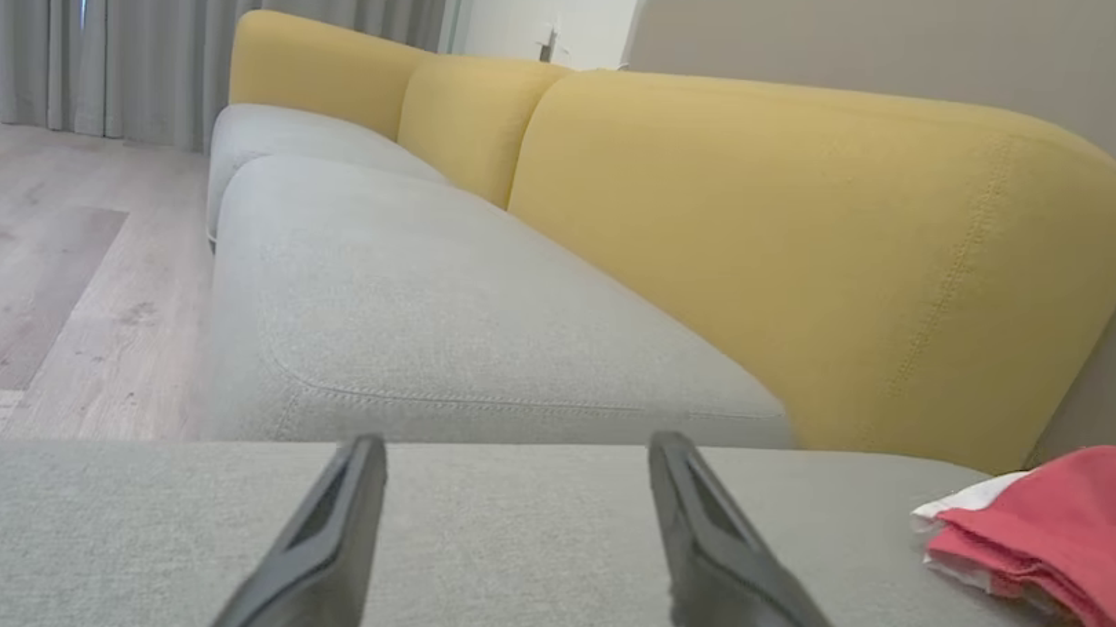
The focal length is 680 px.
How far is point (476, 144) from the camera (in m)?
1.763
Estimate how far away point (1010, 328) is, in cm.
67.8
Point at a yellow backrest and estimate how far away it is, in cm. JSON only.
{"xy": [882, 237], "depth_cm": 69.9}
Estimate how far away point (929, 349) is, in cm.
67.6
